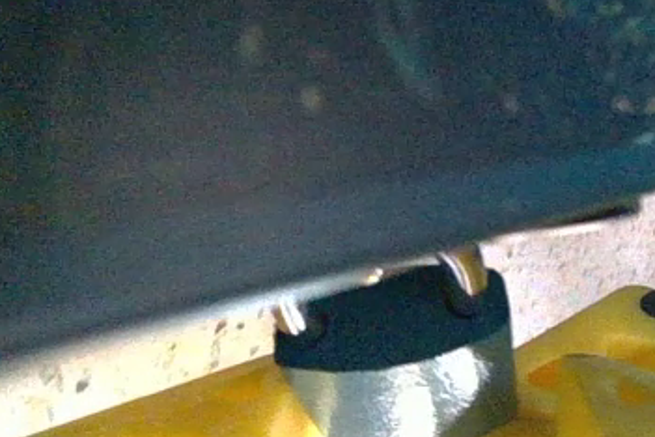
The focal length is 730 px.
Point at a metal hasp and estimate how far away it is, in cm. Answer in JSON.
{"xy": [400, 368], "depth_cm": 7.8}
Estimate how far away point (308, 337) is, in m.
0.080
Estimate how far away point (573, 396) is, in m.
0.084
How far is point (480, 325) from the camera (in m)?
0.081
